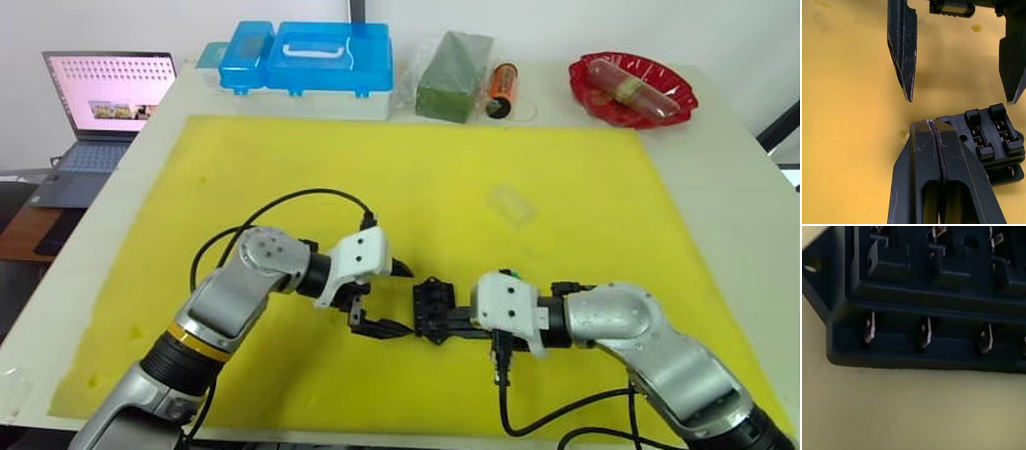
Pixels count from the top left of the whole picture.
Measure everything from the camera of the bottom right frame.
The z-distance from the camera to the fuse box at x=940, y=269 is 10 cm.
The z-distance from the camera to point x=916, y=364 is 12 cm.
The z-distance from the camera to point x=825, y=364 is 12 cm.
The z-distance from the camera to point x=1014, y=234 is 12 cm.
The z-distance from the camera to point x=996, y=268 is 11 cm.
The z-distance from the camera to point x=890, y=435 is 12 cm.
